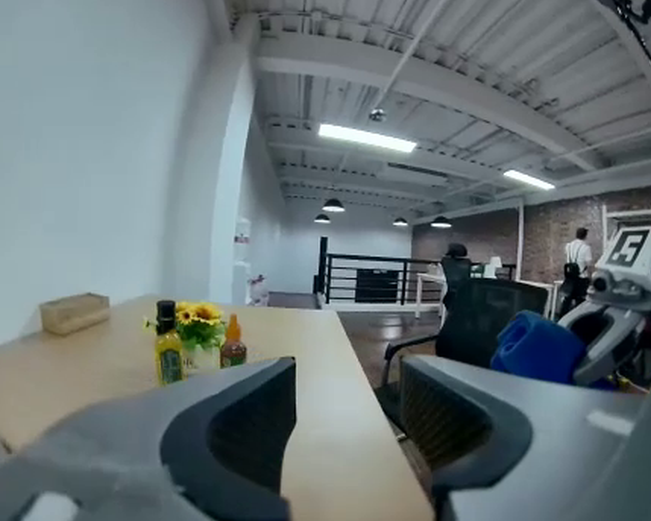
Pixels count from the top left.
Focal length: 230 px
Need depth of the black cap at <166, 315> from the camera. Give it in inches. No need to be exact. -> The depth is 13in.
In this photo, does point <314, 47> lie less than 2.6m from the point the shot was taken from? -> yes
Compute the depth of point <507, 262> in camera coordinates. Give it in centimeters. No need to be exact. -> 417cm.
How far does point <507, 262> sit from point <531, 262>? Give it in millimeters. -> 551mm or so.
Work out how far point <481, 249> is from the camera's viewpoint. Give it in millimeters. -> About 4727mm.
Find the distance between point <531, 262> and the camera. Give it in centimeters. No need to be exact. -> About 366cm.
